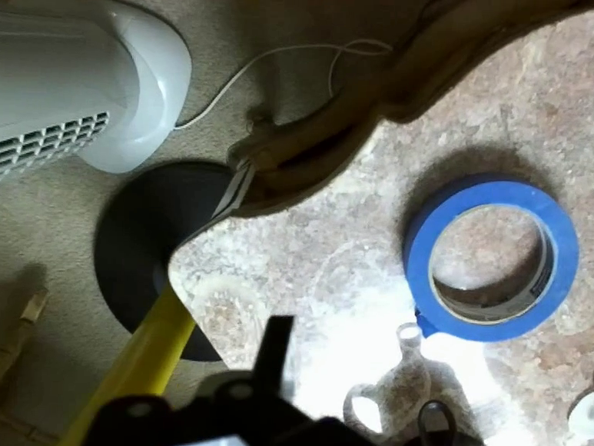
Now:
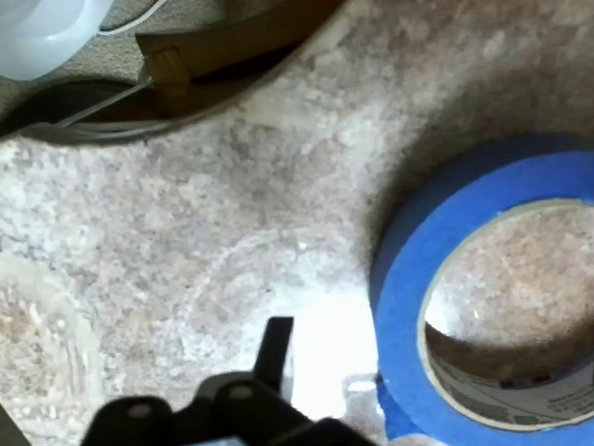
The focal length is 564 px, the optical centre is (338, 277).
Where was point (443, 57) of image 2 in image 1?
[419, 149]
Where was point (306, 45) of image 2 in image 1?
[356, 154]
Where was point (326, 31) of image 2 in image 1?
[364, 147]
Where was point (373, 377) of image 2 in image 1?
[413, 311]
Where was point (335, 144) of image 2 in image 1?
[376, 196]
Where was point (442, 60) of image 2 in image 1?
[419, 150]
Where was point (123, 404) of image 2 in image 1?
on the gripper
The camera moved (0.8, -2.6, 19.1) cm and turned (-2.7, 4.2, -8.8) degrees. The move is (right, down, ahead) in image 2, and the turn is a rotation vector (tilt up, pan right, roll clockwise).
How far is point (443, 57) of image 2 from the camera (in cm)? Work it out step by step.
Match in image 1: (419, 149)
Lens distortion: small
Without the rotation = (419, 149) rotated by (2.7, -4.2, 8.8) degrees = (399, 133)
Shift in y = 133 − 57 = 76 px
Pixels from centre = 133 − 277 = -144 px
Depth = (focal length × move down − pixels from centre × move ahead) / shift = (564 × (-2.6) − (-144) × 19.1) / 76 = (-1466.4 − (-2750.4)) / 76 = 1284 / 76 = 16.9 cm
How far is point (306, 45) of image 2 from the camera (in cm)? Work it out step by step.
Match in image 1: (356, 154)
Lens distortion: small
Without the rotation = (356, 154) rotated by (2.7, -4.2, 8.8) degrees = (336, 127)
Shift in y = 127 − 45 = 82 px
Pixels from centre = 127 − 277 = -150 px
Depth = (focal length × move down − pixels from centre × move ahead) / shift = (564 × (-2.6) − (-150) × 19.1) / 82 = (-1466.4 − (-2865)) / 82 = 1398.6 / 82 = 17.1 cm
